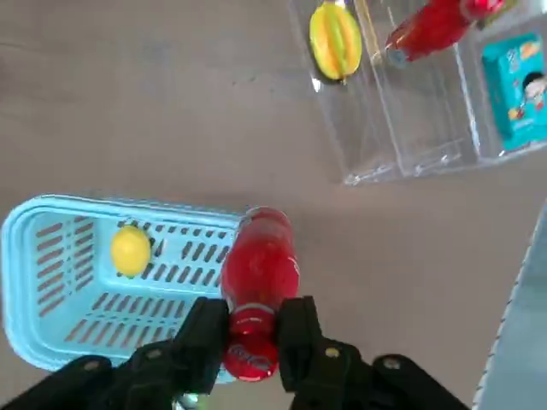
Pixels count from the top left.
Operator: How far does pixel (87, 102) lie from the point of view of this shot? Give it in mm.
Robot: Around 526 millimeters.
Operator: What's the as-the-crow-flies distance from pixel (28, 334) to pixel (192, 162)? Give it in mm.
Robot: Around 329 millimeters.
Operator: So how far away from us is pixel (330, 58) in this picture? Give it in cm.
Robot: Around 47.8 centimeters.
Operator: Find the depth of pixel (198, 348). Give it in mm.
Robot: Around 102 millimeters.
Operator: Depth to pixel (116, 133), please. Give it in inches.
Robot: Around 21.2 inches.
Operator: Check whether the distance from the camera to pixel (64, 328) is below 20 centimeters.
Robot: No.
